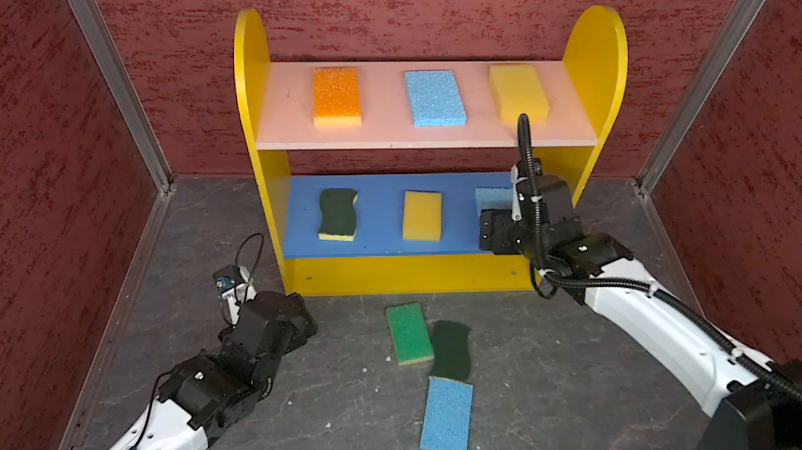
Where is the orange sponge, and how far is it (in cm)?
(337, 99), 74.6 cm
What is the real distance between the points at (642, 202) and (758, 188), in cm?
33.4
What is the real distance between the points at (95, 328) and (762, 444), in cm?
106.6
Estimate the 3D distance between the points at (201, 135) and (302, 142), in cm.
57.4
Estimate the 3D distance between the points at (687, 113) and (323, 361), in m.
0.928
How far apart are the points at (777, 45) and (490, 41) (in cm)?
48.2
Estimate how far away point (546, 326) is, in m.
0.991
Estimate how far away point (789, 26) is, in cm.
84.0
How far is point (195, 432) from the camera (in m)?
0.505
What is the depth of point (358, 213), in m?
0.982
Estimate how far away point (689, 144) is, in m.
1.113
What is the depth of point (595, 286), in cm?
57.4
